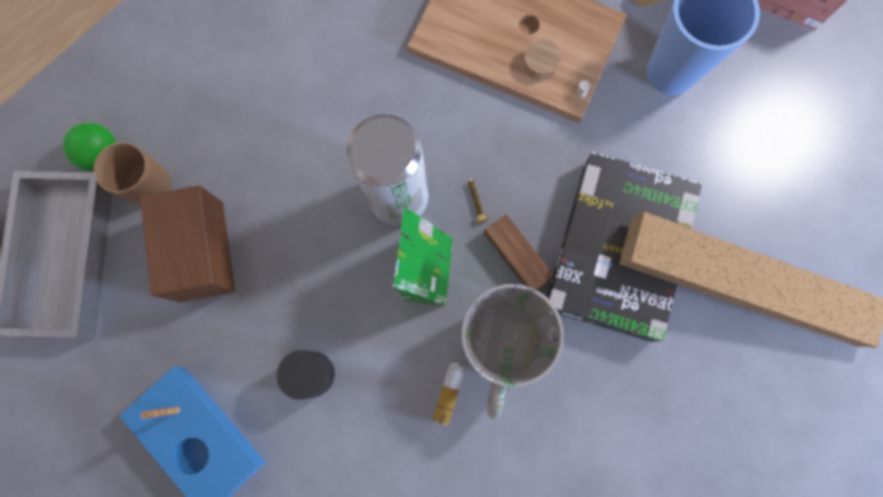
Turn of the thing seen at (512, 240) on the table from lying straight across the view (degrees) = 54
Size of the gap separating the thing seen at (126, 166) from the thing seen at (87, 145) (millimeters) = 10
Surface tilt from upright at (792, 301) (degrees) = 79
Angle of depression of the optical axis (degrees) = 80
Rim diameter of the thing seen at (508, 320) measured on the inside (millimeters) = 72
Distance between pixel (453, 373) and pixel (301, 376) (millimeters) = 124
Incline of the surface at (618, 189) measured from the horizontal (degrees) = 0
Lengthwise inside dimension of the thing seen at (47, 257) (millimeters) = 130
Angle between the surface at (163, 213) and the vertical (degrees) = 90
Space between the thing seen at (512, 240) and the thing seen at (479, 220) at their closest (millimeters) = 7
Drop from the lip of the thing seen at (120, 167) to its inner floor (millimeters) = 49
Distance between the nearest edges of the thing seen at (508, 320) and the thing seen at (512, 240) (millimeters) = 10
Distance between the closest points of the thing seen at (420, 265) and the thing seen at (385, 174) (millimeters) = 10
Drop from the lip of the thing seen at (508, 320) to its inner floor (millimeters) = 68
